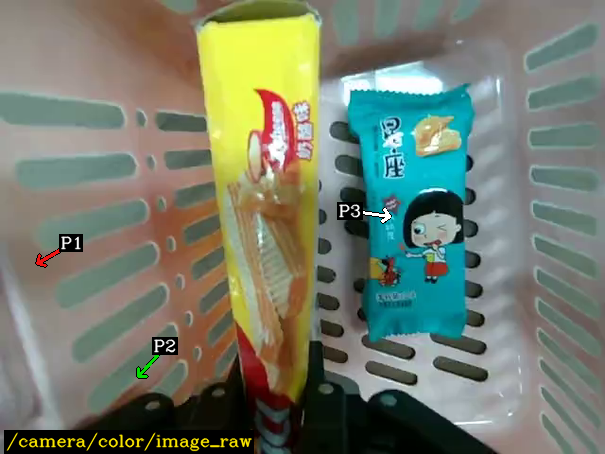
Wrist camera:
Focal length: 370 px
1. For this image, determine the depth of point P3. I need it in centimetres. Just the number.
17.1
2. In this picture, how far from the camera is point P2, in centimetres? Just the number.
12.2
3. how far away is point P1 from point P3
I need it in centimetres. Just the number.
13.4
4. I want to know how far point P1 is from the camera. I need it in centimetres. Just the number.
9.1
